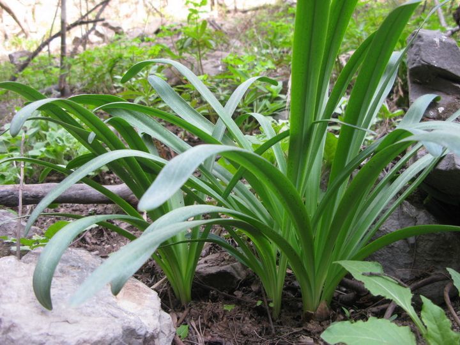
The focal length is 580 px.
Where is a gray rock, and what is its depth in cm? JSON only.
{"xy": [220, 271], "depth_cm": 86.1}
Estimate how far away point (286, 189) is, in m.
0.637
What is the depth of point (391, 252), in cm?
85.0
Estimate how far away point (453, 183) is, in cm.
80.1
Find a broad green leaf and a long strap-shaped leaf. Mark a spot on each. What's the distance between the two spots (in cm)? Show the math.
Broad green leaf: pixel (369, 333), depth ≈ 61.2 cm
Long strap-shaped leaf: pixel (200, 91), depth ≈ 76.5 cm
Difference in the image plane ≈ 33.2 cm
Depth difference = 76.5 - 61.2 = 15.3 cm
Total distance = √(difference in the image plane² + depth difference²) = √(33.2² + 15.3²) = 36.6 cm
